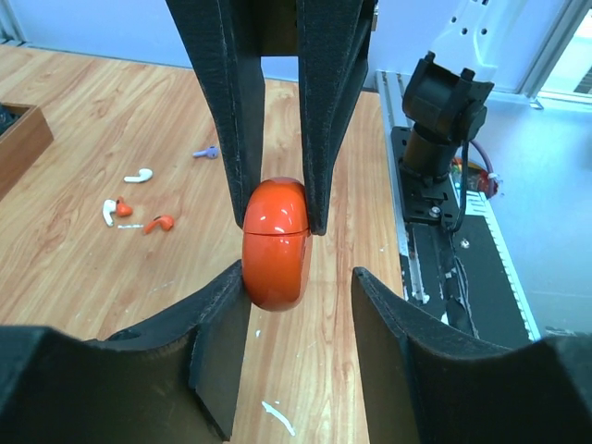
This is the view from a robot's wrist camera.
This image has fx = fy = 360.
Question: Next: depth of the point at (x=188, y=223) minus depth of the point at (x=351, y=383).
Answer: ~101 millimeters.

Question: What depth does the camera see the point at (x=133, y=189) at?
Answer: ~427 millimeters.

Question: Camera distance of the point at (x=226, y=310)?
Answer: ~103 millimeters.

Question: What's the z-distance of the point at (x=477, y=113) from the camera?
Answer: ~382 millimeters.

Question: So how far is the point at (x=226, y=310) from the point at (x=169, y=215)?
Answer: ~328 millimeters.

Question: At what distance from the camera does the point at (x=154, y=215) appear?
Answer: ~401 millimeters.

